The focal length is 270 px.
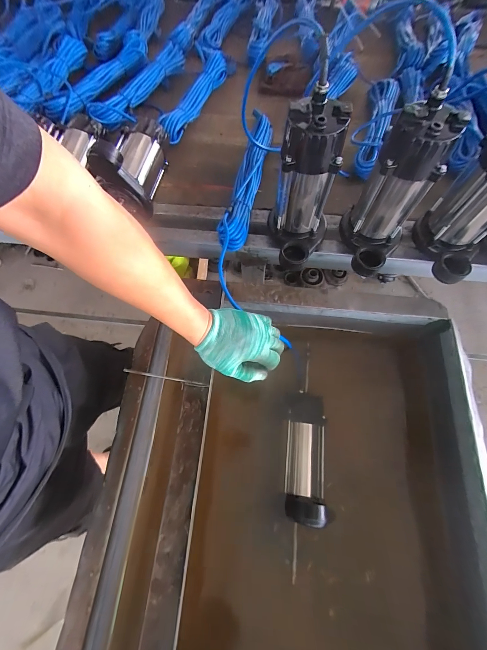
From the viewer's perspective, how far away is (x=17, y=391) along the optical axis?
283mm

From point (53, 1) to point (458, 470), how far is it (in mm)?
1876

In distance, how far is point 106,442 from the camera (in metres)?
1.169

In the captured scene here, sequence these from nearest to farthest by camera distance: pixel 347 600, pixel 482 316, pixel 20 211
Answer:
pixel 20 211 < pixel 347 600 < pixel 482 316

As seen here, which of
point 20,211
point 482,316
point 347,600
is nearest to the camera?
point 20,211

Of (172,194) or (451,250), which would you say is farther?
(172,194)

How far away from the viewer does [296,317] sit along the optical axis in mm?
589

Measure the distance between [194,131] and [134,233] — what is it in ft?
2.135

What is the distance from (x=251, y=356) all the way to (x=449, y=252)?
444mm

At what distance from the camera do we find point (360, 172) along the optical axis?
0.607 meters

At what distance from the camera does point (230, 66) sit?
77.8 centimetres

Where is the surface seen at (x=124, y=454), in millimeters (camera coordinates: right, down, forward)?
(-187, 203, 423)

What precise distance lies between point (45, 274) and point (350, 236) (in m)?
1.653

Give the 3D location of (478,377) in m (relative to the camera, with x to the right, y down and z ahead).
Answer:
(1.055, 0.233, 1.210)

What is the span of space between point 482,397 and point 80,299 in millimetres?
2071

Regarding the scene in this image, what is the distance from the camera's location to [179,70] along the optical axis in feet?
2.703

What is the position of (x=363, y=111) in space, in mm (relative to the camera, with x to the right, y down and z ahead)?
(315, -558, 707)

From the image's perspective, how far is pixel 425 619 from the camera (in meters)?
0.425

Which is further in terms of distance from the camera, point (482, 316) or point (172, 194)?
point (482, 316)

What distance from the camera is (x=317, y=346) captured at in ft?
2.153

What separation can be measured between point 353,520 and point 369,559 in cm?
5.9

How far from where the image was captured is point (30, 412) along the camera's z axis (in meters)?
0.352

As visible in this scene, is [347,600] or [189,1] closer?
[347,600]
